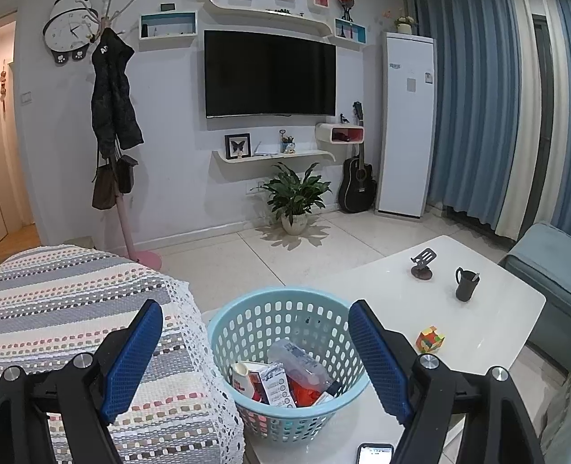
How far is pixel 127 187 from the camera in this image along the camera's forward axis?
1404 mm

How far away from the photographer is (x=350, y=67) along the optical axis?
6.895 ft

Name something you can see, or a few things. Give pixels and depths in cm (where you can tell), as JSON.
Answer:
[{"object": "clear plastic bottle", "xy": [295, 358]}, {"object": "white coffee table", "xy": [497, 302]}, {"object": "blue sofa", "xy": [560, 275]}, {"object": "light blue plastic basket", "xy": [259, 329], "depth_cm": 51.6}, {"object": "dark mug", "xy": [466, 284], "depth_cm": 80.3}, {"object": "striped cover", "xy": [79, 329], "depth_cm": 27.6}]

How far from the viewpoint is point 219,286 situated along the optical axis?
1540 mm

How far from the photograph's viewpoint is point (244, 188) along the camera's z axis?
6.793 feet

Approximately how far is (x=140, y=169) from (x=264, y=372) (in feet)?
5.413

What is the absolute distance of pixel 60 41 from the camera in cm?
95.9

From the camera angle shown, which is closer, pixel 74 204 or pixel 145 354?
pixel 145 354

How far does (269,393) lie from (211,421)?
0.765 feet

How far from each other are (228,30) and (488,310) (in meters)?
2.136

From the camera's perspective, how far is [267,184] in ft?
6.775

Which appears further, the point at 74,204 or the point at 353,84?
the point at 353,84

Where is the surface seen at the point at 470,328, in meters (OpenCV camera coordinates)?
(0.600, 0.300, 0.702)

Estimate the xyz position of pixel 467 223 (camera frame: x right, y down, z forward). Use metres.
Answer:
(1.815, -0.086, 2.325)

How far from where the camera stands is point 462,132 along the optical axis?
2050mm

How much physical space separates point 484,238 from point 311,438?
2503 mm

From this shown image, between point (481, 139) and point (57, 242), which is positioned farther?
point (481, 139)

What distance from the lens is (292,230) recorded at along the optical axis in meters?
2.093
